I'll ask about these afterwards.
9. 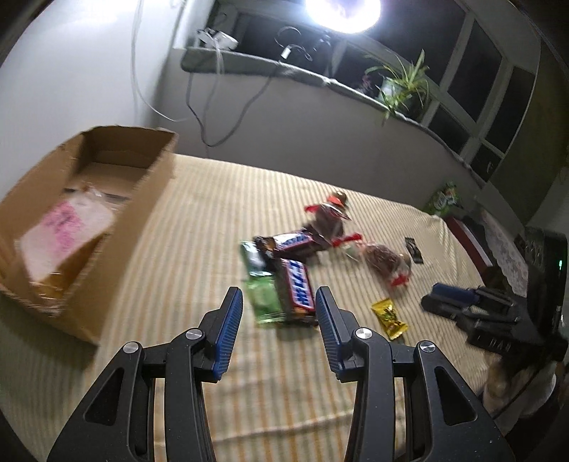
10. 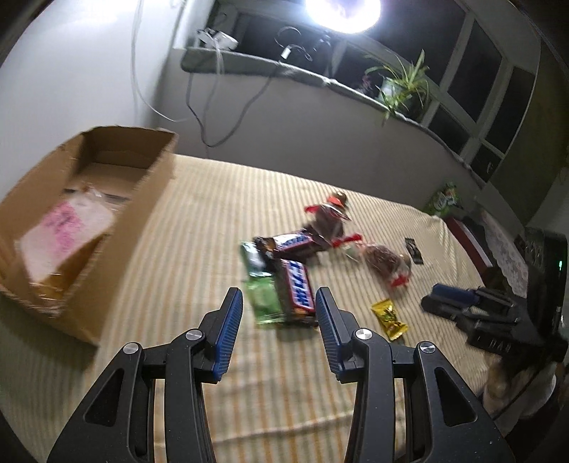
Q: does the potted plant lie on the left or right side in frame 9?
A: Right.
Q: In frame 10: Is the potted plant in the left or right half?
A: Right.
